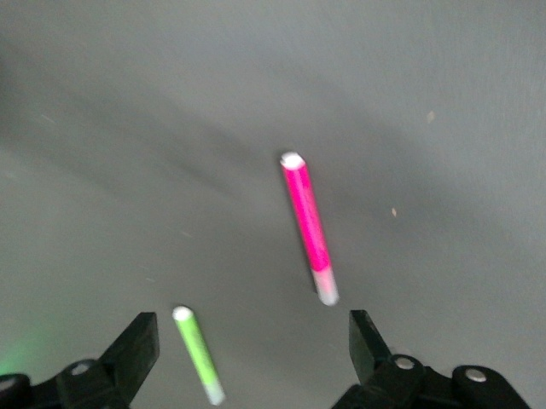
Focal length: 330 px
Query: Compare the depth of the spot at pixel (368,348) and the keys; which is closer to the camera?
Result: Not in the image
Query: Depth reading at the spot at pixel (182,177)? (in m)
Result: 0.256 metres
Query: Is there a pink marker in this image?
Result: Yes
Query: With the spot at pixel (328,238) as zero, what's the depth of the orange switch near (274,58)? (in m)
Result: Can't see any orange switch
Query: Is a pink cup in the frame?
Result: No
